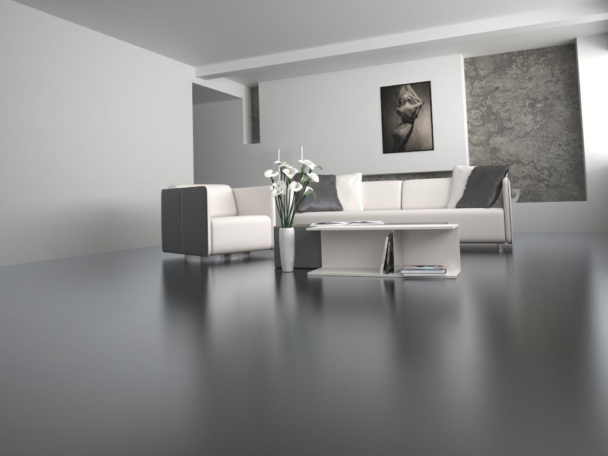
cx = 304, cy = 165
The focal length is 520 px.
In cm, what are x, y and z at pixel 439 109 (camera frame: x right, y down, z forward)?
(192, -79, 744)

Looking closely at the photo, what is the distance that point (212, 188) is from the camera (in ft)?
17.4

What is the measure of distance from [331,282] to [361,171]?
15.7ft

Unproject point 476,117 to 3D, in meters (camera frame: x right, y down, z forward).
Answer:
(2.47, -0.69, 7.49)

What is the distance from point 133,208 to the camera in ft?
20.7

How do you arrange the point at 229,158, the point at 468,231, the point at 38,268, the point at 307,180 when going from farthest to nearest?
the point at 229,158, the point at 468,231, the point at 38,268, the point at 307,180

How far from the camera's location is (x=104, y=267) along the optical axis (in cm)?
437

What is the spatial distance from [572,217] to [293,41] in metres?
4.18

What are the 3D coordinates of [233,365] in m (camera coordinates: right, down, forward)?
(-0.22, 0.61, 1.60)

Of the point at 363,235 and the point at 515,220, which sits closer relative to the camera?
the point at 363,235

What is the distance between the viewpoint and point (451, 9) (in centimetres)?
560

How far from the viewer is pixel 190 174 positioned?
24.2ft

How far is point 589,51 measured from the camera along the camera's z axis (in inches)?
263

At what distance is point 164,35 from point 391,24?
2.66 meters

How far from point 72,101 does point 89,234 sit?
1441mm

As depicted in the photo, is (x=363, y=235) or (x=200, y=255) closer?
(x=363, y=235)

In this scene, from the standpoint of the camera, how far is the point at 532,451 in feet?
3.30

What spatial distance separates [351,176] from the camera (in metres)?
6.02

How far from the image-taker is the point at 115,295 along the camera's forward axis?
2.93 m

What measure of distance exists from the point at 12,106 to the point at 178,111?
2.50 m

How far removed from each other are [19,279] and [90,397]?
9.23 feet

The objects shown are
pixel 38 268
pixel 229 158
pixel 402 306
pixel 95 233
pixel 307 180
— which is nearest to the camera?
pixel 402 306

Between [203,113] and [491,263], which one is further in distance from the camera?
[203,113]
